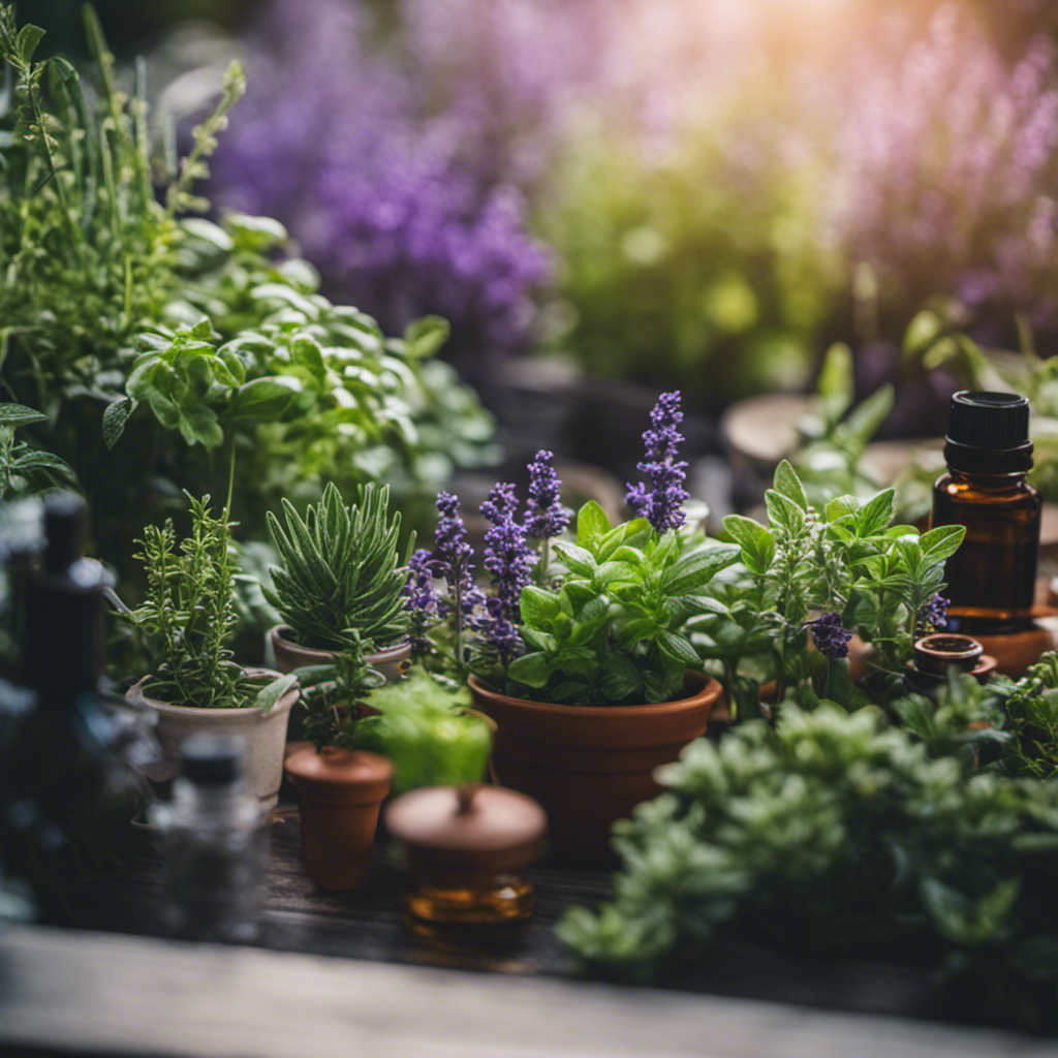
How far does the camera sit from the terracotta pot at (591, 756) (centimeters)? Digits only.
63.7
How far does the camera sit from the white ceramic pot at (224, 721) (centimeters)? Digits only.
63.3
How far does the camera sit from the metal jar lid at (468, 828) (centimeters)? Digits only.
55.6
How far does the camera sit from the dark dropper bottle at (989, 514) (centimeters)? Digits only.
70.4
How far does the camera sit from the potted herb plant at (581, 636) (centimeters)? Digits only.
63.2
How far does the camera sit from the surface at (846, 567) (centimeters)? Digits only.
65.5
